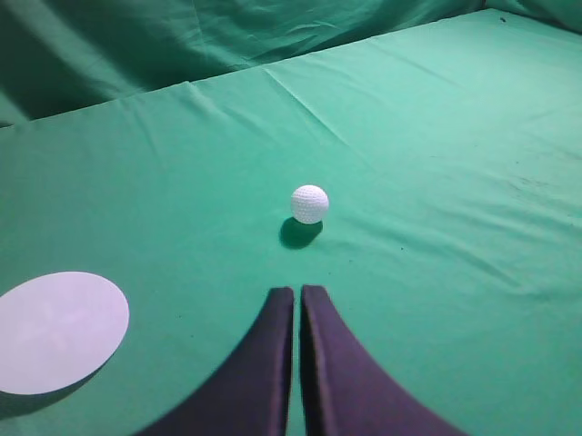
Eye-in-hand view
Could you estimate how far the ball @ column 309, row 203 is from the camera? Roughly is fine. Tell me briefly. The depth of the ball @ column 309, row 203 is 44 cm.
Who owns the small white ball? The photo can't tell us who owns the ball.
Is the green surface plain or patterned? The green surface is plain, with no printed pattern.
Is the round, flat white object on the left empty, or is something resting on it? It is empty.
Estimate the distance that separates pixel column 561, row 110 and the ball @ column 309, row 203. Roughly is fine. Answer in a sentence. The direct distance between pixel column 561, row 110 and the ball @ column 309, row 203 works out to 42 cm.
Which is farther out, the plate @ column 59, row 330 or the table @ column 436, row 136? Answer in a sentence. Of the two, the plate @ column 59, row 330 and the table @ column 436, row 136, the farther is the table.
